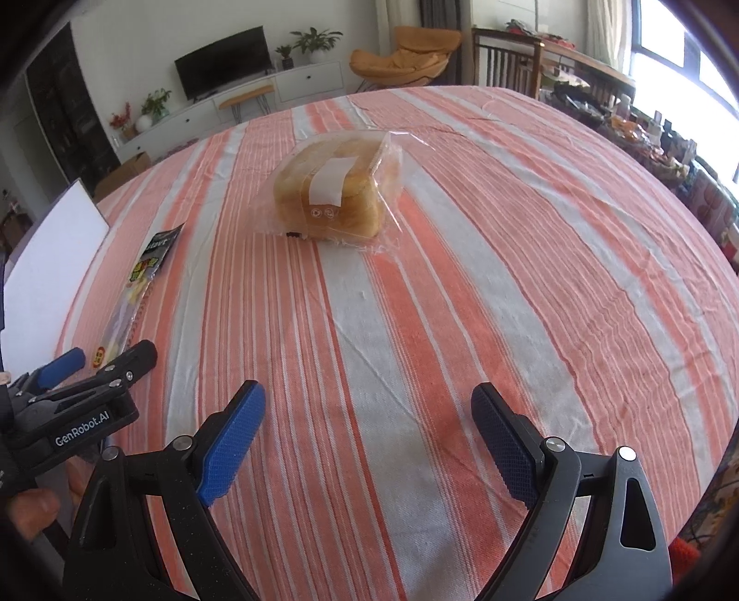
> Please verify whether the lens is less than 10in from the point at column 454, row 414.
yes
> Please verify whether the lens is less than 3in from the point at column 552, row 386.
no
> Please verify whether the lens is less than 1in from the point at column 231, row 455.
no
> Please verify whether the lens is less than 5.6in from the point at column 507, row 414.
yes
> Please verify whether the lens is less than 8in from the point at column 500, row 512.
yes
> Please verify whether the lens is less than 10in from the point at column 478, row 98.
no
